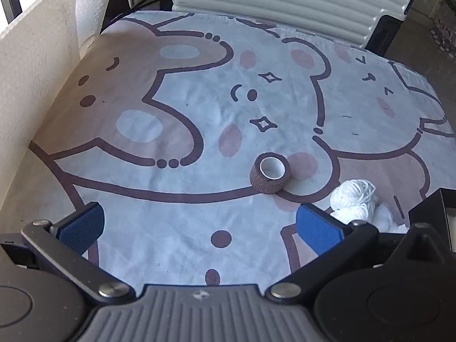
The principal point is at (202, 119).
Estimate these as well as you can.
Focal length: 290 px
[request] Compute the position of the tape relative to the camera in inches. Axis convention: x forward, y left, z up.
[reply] (13.2, -3.3, -1.5)
